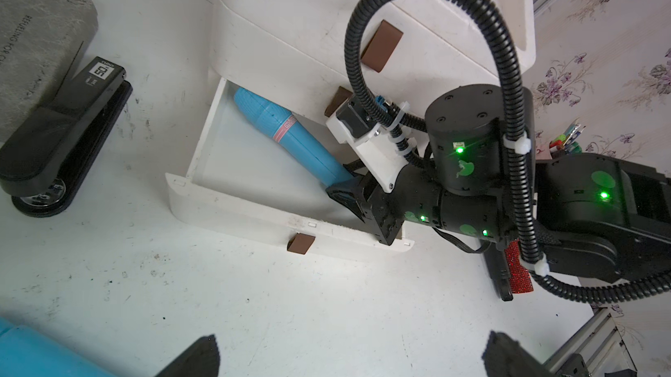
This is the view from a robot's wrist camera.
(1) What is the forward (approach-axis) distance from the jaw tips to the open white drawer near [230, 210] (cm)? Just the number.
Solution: 16.1
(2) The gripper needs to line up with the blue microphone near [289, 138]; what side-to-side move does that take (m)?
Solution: left by 0.075
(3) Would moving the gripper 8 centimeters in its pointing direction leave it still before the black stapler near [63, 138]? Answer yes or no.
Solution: Yes.
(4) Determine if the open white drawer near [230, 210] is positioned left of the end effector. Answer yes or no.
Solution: Yes.
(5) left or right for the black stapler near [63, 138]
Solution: left
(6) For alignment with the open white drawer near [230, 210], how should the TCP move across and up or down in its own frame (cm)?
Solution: left by 11.6, down by 4.3
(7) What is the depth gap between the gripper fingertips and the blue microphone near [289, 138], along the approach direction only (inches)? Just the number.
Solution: 9.8
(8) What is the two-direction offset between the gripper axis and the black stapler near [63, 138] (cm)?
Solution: left by 23.8, up by 2.4
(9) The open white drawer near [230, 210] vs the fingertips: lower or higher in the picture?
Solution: Higher.
